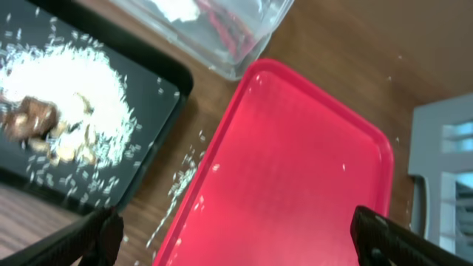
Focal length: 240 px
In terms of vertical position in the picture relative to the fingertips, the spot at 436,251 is further down.
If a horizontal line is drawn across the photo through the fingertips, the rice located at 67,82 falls above it.
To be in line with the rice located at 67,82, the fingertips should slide 0.188 m left.
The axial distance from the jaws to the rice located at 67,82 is 0.191 m.
